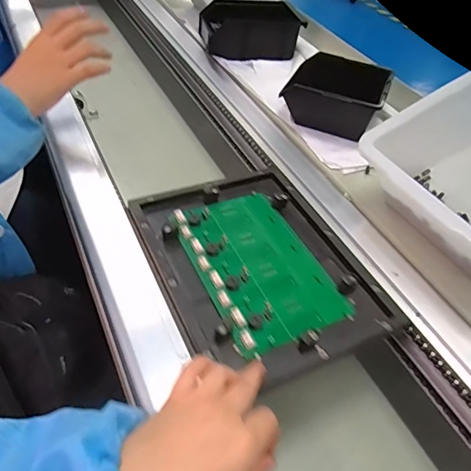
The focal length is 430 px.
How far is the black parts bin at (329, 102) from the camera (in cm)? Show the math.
Edge pixels: (288, 80), (382, 108)
Actual size ≈ 13.6 cm
Size in the image = √((382 − 288)² + (108 − 80)²) = 98 px
Depth = focal length × actual size ÷ size in the image = 430 × 13.6 ÷ 98 = 59.7 cm
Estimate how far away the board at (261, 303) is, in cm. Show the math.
Edge pixels: (195, 186), (286, 381)
Actual size ≈ 21.6 cm
Size in the image = √((286 − 195)² + (381 − 186)²) = 215 px
Depth = focal length × actual size ÷ size in the image = 430 × 21.6 ÷ 215 = 43.2 cm
